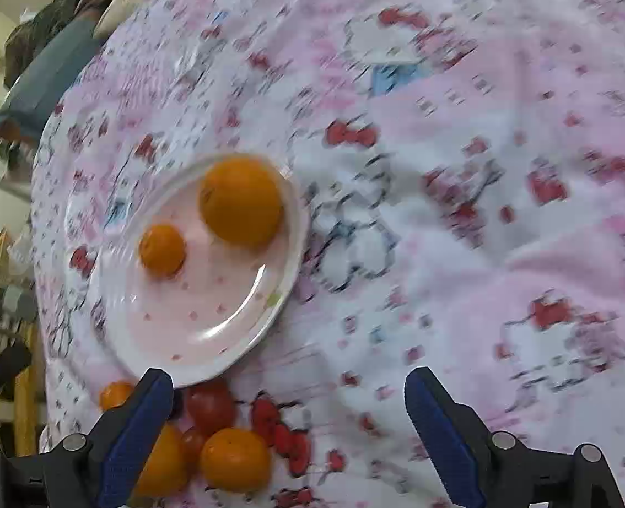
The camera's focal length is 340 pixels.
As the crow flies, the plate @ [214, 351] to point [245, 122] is 21.8 cm.
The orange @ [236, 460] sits 16.2 cm from the camera.
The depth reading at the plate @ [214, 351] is 22.3 cm.
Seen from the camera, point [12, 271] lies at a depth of 143.0 cm.
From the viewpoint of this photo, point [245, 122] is 31.4 cm away.
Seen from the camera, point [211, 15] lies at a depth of 42.4 cm.
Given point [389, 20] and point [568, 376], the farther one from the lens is point [389, 20].
